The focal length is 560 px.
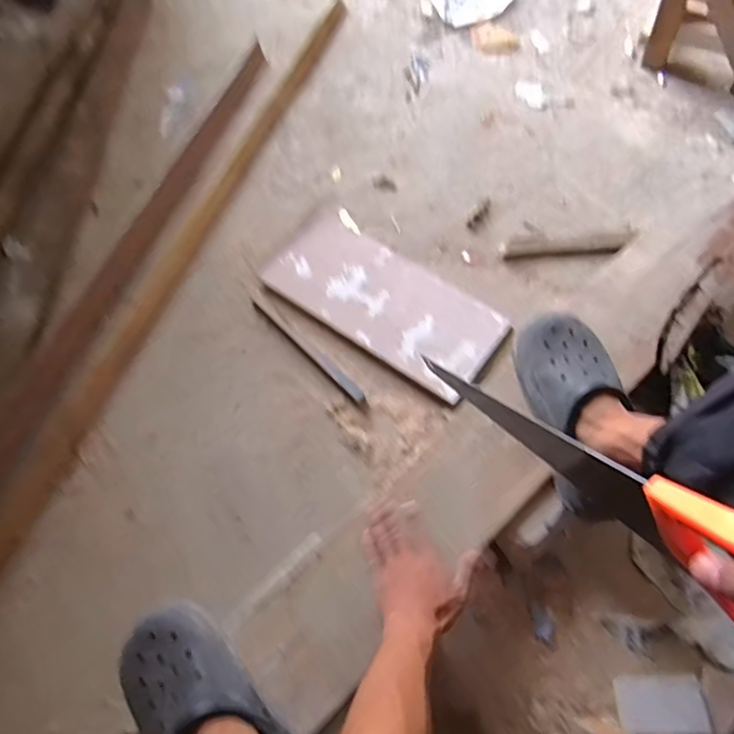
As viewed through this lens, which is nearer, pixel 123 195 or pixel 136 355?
pixel 136 355

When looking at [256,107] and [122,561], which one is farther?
[256,107]

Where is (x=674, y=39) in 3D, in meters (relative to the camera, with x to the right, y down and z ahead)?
(0.631, -0.668, 1.145)

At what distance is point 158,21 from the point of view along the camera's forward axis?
122.0 centimetres

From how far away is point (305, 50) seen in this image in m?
1.176

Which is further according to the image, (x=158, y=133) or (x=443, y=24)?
(x=443, y=24)

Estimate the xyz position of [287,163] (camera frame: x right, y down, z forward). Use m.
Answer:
(-0.145, -0.377, 1.071)

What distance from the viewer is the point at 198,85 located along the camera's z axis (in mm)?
1165

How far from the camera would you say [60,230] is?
103.0 cm

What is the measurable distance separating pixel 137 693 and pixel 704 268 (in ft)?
3.022

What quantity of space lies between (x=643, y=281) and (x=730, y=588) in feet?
2.035

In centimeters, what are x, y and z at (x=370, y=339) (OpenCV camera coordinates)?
(0.6, -4.2, 88.2)

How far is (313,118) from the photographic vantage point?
1110mm

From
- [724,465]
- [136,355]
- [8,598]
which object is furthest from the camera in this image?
[136,355]

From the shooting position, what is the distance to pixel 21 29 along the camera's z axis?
1.253 metres

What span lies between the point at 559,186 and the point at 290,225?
48.8 centimetres

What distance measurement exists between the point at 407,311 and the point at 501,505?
1.156 ft

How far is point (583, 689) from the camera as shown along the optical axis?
66.9cm

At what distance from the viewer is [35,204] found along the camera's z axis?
1.045 m

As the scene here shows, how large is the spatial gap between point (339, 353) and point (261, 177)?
1.318 ft

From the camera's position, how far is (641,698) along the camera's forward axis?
65.7 cm

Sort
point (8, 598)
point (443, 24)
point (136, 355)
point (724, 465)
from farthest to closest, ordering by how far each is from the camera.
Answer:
point (443, 24) → point (136, 355) → point (8, 598) → point (724, 465)

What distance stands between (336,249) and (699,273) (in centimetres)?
57.0
